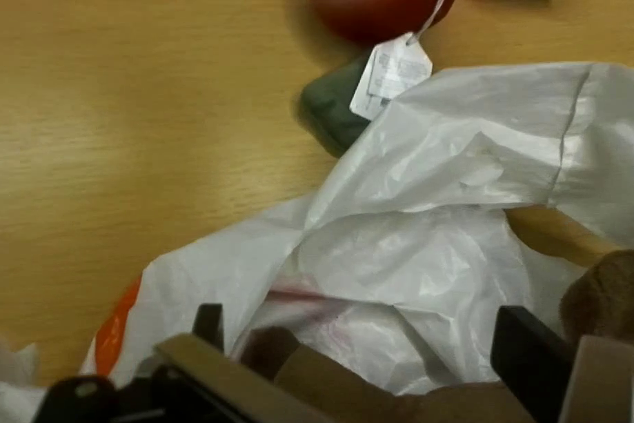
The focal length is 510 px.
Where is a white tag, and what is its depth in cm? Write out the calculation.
Location: (399, 63)
Endpoints: (352, 99), (420, 47)
Apparent size = sqrt((420 - 352)^2 + (99 - 47)^2) = 86 px
Real size ≈ 4.9 cm
Depth = focal length * real size / apparent size = 510 * 4.9 / 86 = 29.1 cm
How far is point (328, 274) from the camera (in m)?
0.245
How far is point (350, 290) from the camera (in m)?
0.245
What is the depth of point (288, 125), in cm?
28.9
